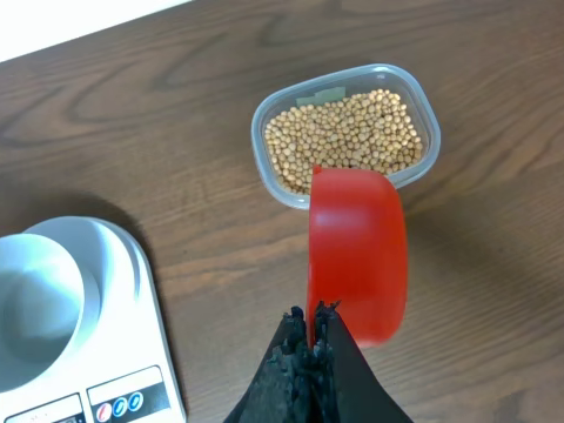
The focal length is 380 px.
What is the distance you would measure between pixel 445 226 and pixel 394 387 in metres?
0.16

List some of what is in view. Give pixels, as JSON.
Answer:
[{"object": "red scoop", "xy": [357, 259]}]

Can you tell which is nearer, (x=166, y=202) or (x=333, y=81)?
(x=333, y=81)

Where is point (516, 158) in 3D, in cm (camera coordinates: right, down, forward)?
(24.4, -5.6, 38.2)

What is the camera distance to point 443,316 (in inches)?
13.63

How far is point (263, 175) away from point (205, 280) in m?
0.13

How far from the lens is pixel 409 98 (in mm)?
348

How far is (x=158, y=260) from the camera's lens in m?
0.39

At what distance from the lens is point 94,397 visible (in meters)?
0.34

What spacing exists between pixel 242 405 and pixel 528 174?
1.353 feet

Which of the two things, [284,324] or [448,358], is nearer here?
[284,324]

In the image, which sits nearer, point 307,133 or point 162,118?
point 307,133

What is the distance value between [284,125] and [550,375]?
1.071 ft

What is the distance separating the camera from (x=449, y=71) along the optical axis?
41.9 centimetres

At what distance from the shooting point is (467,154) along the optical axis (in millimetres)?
388

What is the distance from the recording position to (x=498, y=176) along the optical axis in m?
0.38

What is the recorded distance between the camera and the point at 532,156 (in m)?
0.38

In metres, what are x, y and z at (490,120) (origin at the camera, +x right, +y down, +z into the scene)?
(0.224, -0.098, 0.396)
